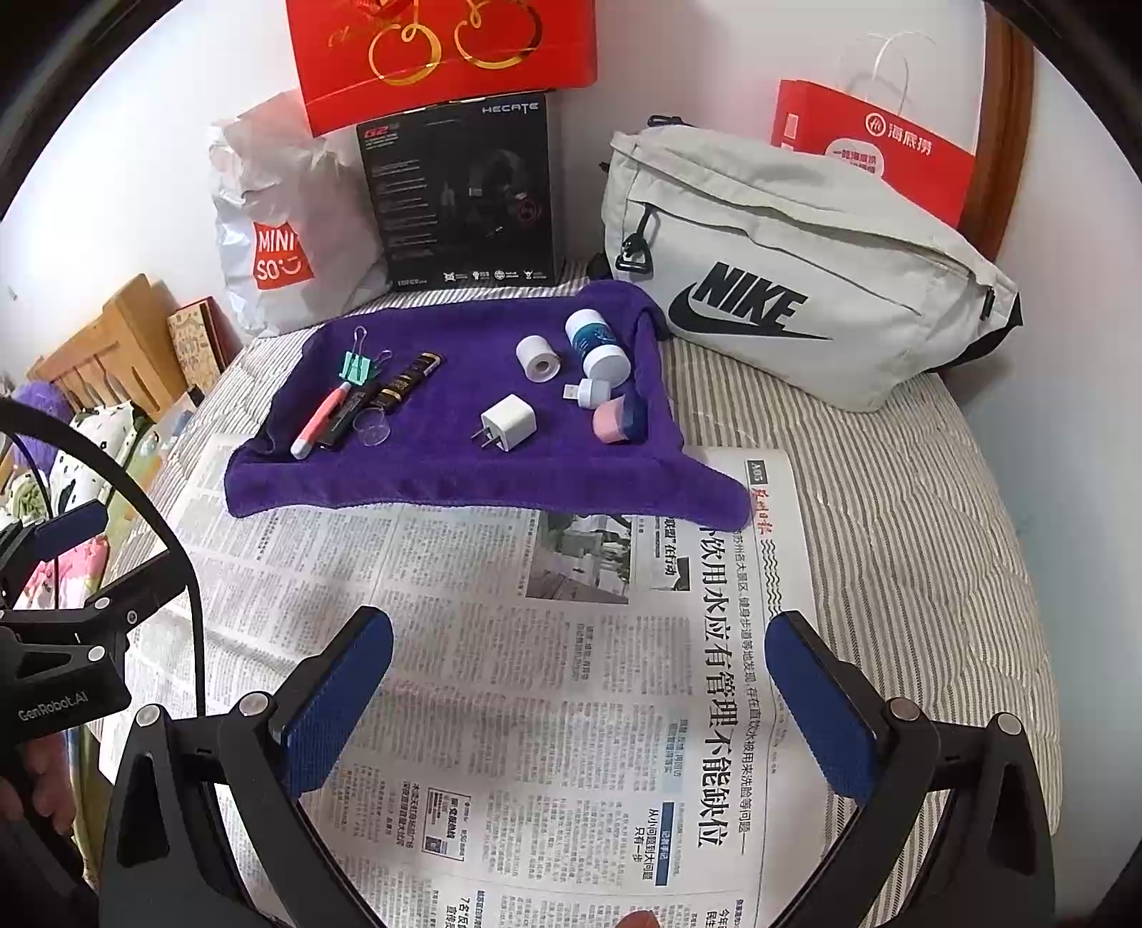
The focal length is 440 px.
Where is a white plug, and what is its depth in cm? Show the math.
Location: (509, 423)
Endpoints: (491, 408), (518, 444)
Size in pixels = sqrt((518 - 491)^2 + (444 - 408)^2) = 45 px
Physical size: about 3.3 cm
Depth = focal length * physical size / size in pixels = 440 * 3.3 / 45 = 32.3 cm
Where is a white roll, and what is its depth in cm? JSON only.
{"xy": [537, 359], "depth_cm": 34.3}
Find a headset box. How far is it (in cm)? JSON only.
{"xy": [465, 204], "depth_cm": 39.3}
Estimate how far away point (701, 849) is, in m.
0.159
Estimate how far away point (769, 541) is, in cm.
26.2
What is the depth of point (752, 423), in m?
0.335
